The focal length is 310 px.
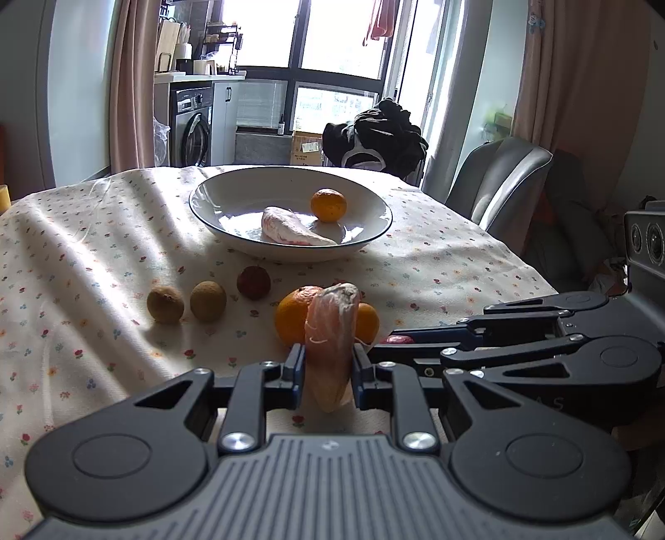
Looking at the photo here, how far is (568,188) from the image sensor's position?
1.121 metres

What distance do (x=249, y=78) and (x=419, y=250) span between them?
279.8cm

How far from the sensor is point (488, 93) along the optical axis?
3.489 ft

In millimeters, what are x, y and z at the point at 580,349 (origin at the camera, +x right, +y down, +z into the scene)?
(106, 30, 95)

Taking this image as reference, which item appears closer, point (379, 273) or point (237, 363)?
point (237, 363)

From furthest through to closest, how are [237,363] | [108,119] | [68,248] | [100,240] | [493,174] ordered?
1. [493,174]
2. [108,119]
3. [100,240]
4. [68,248]
5. [237,363]

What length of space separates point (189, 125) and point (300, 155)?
3.347 feet

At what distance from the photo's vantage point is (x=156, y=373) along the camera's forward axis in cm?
15.0

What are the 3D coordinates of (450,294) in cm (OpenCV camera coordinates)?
(11.6, 1.6, 27.9)

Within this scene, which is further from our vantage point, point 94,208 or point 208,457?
point 94,208

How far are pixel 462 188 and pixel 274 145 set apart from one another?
6.243ft

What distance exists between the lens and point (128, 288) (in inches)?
8.45

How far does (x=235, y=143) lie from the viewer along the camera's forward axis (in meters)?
2.542

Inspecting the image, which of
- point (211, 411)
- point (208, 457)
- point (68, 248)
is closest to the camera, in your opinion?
point (208, 457)

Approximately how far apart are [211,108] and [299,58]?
103.7 cm

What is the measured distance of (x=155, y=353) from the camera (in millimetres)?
161

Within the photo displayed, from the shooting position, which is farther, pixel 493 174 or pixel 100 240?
pixel 493 174

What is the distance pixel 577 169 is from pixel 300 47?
92.48 inches

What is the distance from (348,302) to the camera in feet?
0.424

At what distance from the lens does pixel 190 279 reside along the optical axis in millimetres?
234

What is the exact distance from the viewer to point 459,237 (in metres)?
0.387

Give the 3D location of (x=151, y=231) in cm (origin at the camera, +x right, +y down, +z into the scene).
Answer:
(-18.7, -4.8, 28.6)

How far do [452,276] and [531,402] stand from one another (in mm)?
253
